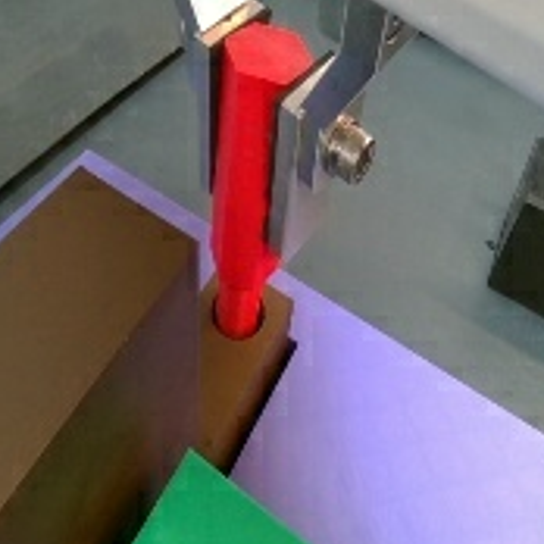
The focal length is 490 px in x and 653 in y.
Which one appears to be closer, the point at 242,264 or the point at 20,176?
the point at 242,264

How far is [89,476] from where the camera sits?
0.080m

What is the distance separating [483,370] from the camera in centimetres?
27.0

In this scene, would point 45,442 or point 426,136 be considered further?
point 426,136

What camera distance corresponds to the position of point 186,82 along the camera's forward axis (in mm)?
396

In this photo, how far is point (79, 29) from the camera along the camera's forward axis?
0.344 m

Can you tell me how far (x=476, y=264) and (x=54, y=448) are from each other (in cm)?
29.6

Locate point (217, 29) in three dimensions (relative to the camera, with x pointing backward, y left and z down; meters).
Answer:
(-0.129, 0.015, -0.048)

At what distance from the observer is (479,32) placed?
0.067m

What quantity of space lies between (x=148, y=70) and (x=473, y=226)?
10.16 inches

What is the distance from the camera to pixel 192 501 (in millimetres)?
95

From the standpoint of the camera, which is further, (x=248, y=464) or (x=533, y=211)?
(x=533, y=211)

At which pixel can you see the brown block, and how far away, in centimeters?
(42, 439), 6.8 centimeters

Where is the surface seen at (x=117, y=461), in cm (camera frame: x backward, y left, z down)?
(-8.8, 2.9, 2.6)

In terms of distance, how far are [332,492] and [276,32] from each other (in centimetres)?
10.8

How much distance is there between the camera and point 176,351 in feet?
0.331

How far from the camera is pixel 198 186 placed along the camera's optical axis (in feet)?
1.073

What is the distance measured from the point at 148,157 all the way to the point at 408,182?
0.183m
